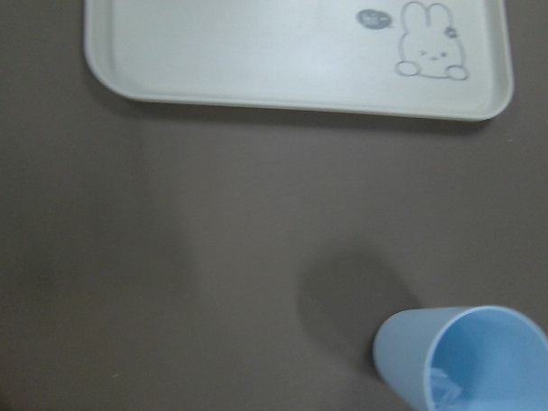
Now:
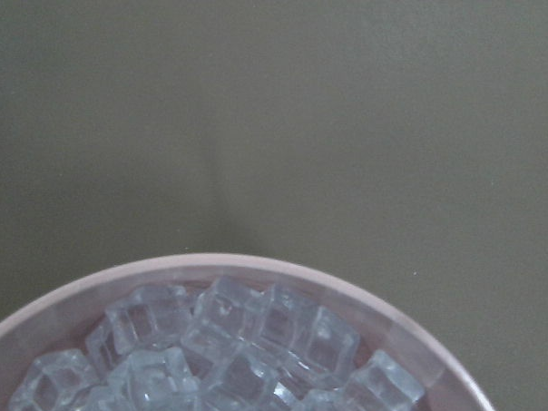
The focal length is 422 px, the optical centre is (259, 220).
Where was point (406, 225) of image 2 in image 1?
[94, 339]
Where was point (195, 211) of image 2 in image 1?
out of view
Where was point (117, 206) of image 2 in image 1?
out of view
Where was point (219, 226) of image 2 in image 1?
out of view
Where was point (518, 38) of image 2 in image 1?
[205, 176]
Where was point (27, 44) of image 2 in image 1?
out of view
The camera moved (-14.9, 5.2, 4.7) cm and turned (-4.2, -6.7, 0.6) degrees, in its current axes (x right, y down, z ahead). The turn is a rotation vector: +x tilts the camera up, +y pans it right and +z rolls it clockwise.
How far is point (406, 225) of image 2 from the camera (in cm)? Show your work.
Match in image 1: (94, 339)
Lens distortion: small
Without the rotation = (94, 339) rotated by (4.2, 6.7, -0.6) degrees = (152, 304)
Disparity in x = 152 - 406 = -254 px
Pixels from centre = 152 - 259 = -107 px
Depth = (focal length * move right - pixels from centre * move ahead) / disparity = (422 * (-14.9) - (-107) * 4.7) / (-254) = (-6287.8 - (-502.9)) / (-254) = -5784.9 / (-254) = 22.8 cm
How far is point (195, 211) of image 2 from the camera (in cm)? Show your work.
Match in image 1: out of view, so can't triangulate
Depth ~ 22.2 cm
